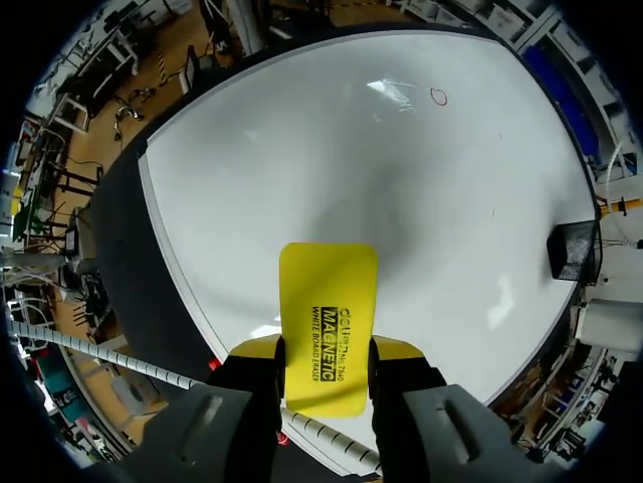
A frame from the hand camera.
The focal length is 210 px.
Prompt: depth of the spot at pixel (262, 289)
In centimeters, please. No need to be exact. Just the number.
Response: 18

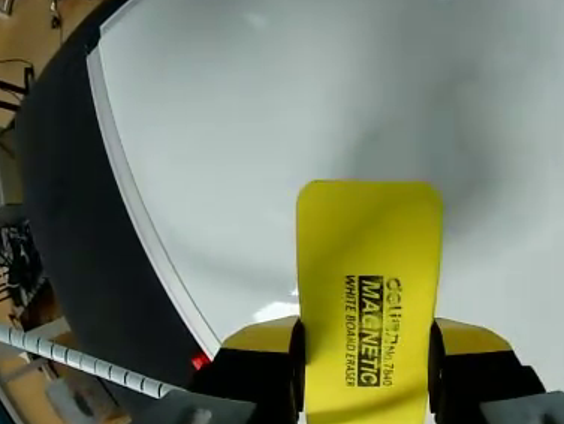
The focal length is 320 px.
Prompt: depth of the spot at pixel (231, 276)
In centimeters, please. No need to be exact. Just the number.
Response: 20

